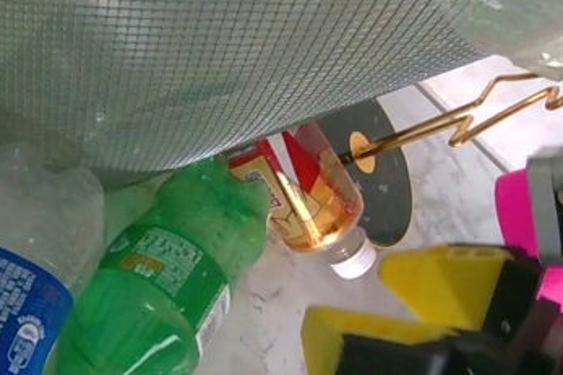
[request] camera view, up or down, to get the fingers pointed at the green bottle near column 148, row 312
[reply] Down
